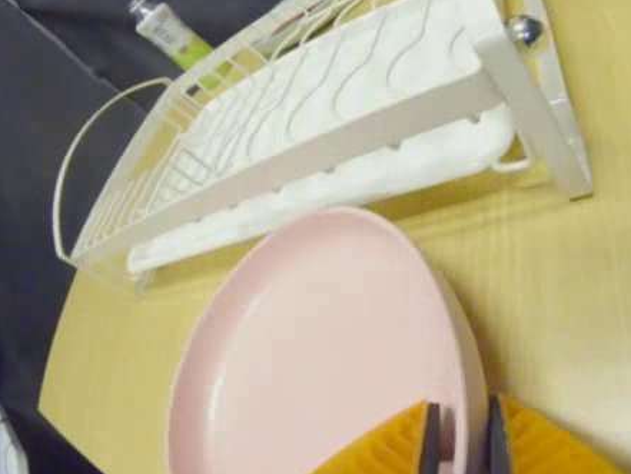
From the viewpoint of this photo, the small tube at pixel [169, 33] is 588 mm away.
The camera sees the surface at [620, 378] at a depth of 120 mm.
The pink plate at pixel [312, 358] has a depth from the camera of 216 mm.
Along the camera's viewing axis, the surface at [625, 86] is 177 mm out.
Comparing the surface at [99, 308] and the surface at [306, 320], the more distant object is the surface at [99, 308].
